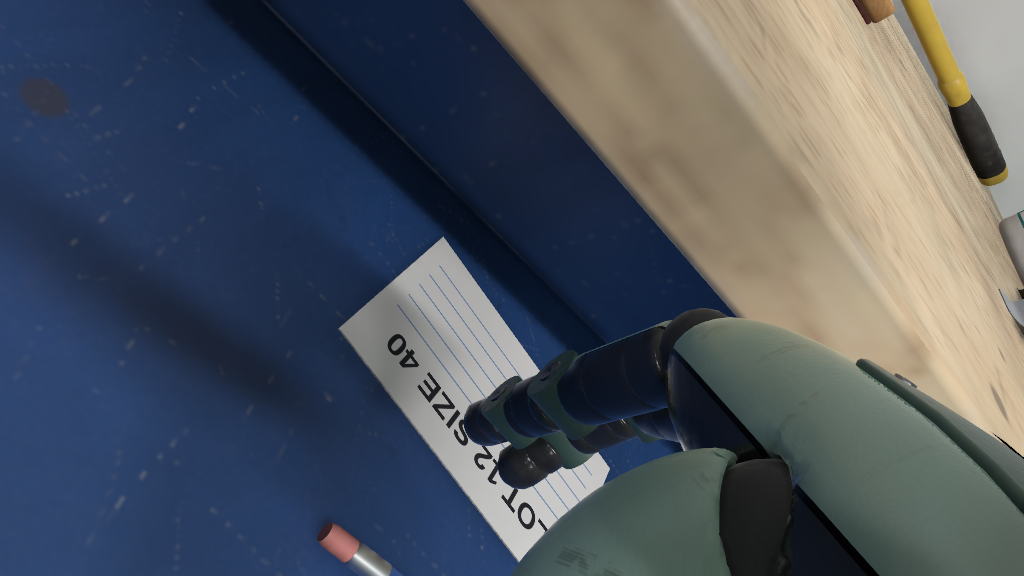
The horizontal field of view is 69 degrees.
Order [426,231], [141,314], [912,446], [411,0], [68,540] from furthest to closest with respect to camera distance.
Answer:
[426,231] → [411,0] → [141,314] → [68,540] → [912,446]

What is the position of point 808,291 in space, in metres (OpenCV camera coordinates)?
(0.076, 0.001, 0.192)

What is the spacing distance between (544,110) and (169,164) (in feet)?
0.459

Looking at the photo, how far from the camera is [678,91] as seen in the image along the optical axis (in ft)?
0.532

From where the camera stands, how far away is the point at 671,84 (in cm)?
16.1

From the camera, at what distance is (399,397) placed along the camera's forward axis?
25.6 cm

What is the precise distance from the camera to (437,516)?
251mm

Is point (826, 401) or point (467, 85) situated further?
point (467, 85)

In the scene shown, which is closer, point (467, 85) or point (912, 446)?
point (912, 446)

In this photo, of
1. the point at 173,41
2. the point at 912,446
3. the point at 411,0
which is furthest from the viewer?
the point at 411,0

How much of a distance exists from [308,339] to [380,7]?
0.425 ft

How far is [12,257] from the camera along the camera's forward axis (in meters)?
0.183

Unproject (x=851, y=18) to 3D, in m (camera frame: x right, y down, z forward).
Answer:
(0.180, -0.143, 0.396)

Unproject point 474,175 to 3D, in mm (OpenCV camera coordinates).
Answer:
(-16, -49, 325)

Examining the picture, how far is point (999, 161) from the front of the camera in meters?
0.689

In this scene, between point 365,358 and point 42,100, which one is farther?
point 365,358

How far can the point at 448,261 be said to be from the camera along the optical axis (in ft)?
1.002

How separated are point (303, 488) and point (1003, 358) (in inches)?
10.90

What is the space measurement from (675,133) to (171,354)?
0.474 feet

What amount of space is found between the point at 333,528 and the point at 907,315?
0.166 meters

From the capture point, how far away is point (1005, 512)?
60 millimetres

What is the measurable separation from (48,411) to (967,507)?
0.610 ft

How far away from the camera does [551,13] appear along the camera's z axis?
0.156 m
